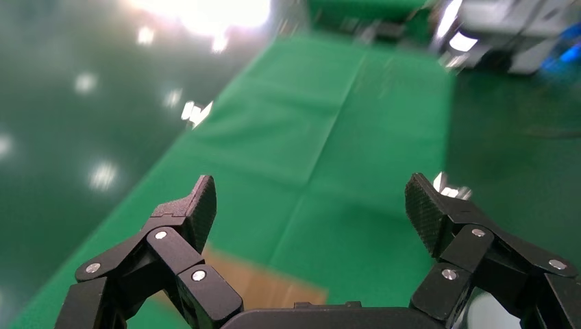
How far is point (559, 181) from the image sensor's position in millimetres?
670

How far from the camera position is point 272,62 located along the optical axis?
848 mm

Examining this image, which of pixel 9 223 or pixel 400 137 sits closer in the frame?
pixel 9 223

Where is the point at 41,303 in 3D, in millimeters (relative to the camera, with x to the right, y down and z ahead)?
(-378, 205, 448)

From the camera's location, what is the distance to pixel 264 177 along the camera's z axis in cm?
61.0

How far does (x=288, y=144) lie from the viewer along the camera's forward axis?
666 mm

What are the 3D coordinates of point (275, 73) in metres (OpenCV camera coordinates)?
(-0.043, -0.260, 0.819)

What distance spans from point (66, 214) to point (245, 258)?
338mm

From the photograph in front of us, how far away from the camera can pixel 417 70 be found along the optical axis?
2.807ft

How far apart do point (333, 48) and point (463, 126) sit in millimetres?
433

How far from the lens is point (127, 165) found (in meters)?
0.609

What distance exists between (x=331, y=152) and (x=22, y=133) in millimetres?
672

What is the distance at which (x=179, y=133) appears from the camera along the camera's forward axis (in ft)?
2.202

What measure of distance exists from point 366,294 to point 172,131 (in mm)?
521

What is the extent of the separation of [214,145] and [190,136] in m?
0.063

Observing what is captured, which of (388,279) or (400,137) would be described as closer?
(388,279)

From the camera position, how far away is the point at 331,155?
652 millimetres

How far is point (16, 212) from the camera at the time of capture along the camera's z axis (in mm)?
532

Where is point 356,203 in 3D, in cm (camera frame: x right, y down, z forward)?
(12.8, 7.0, 58.2)

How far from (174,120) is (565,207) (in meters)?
0.880
